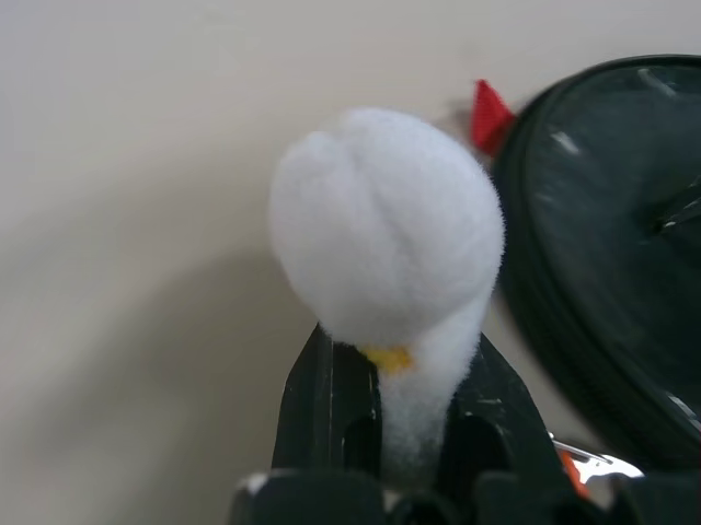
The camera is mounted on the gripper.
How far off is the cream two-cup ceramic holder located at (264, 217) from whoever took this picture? Not in the image
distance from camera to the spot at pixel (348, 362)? 6.6 cm
